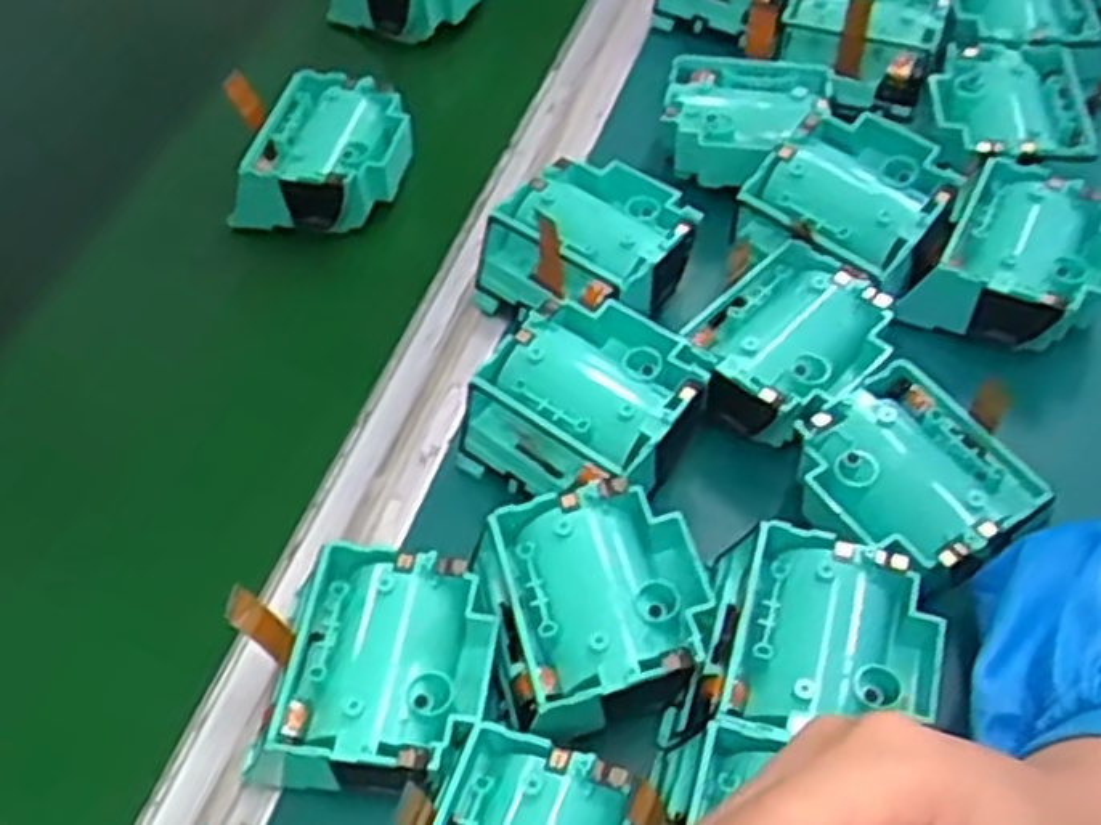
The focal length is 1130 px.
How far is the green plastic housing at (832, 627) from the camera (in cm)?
36.6
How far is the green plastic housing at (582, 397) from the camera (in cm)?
43.7
